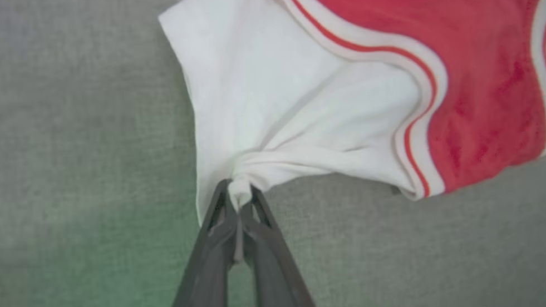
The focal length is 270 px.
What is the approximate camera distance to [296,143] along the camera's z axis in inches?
4.57

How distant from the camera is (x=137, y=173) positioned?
4.20 inches

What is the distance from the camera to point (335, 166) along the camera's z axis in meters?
0.118

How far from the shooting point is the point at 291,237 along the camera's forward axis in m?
0.118

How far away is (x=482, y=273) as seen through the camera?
0.448 feet

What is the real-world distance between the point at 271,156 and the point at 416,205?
7.2 cm

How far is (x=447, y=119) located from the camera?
137 mm

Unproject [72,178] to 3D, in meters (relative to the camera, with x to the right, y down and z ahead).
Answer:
(-0.081, 0.010, 0.101)

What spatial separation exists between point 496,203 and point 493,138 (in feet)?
0.103

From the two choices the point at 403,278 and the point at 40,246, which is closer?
the point at 40,246

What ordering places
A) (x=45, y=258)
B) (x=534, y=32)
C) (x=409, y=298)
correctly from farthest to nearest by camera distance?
(x=534, y=32) → (x=409, y=298) → (x=45, y=258)

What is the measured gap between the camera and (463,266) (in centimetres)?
13.5

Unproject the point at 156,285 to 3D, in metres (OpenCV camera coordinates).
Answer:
(-0.046, 0.052, 0.103)

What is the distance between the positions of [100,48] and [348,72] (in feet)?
0.368

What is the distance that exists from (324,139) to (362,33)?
55 millimetres

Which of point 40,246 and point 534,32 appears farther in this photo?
point 534,32

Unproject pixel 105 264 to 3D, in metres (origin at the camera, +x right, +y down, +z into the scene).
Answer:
(-0.066, 0.044, 0.100)

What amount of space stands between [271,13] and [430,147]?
0.095 metres

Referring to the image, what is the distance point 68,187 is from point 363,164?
12.2 cm

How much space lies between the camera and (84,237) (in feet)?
0.325

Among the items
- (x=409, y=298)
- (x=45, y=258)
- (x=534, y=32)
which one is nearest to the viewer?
(x=45, y=258)

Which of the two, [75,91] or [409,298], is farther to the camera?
[409,298]

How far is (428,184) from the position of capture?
0.424ft
